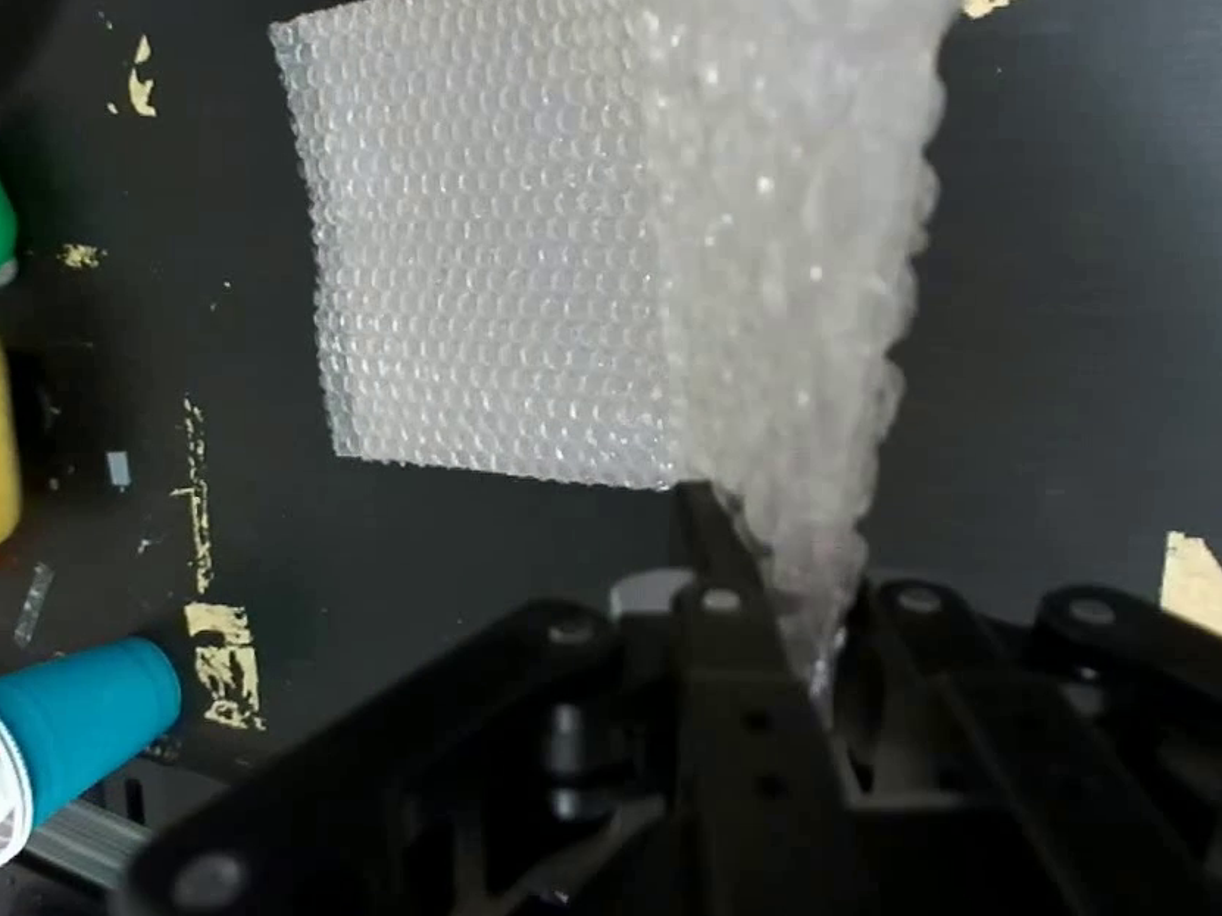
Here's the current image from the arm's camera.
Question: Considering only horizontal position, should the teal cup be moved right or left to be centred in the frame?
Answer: Right.

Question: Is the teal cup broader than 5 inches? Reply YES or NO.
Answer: NO.

